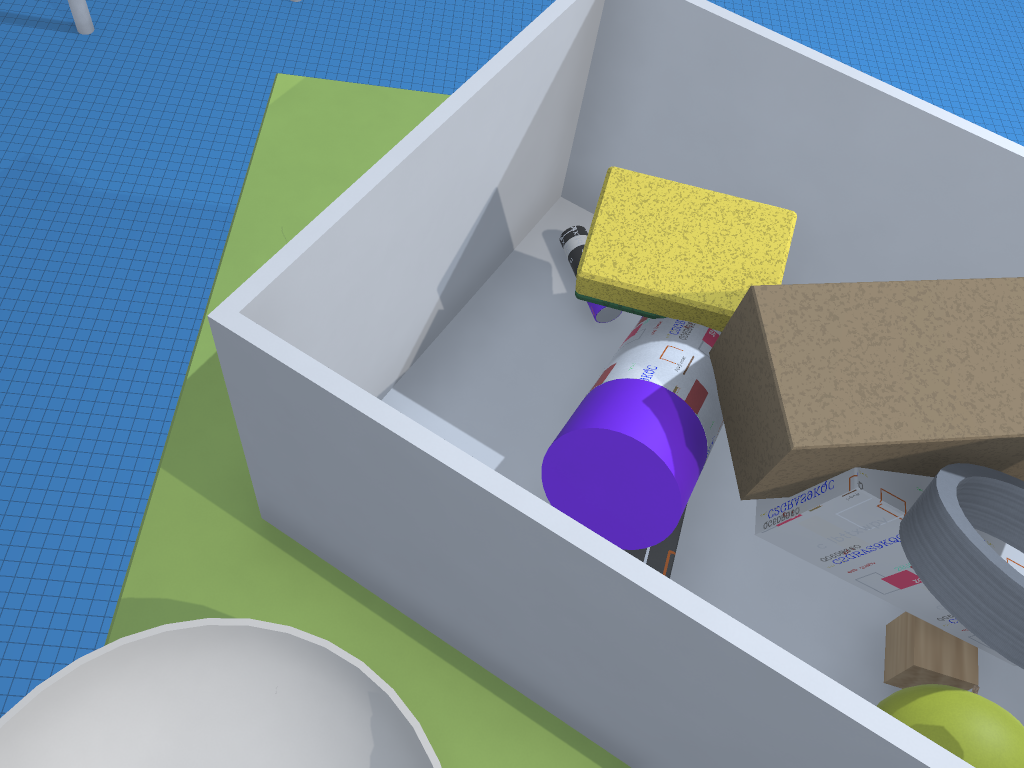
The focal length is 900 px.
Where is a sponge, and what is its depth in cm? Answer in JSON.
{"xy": [679, 249], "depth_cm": 41.2}
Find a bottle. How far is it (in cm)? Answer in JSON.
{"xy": [639, 436], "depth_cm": 34.9}
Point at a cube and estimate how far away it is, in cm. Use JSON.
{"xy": [927, 655], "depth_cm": 42.7}
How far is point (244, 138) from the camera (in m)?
1.502
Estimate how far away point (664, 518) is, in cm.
36.1
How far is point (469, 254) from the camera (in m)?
0.508
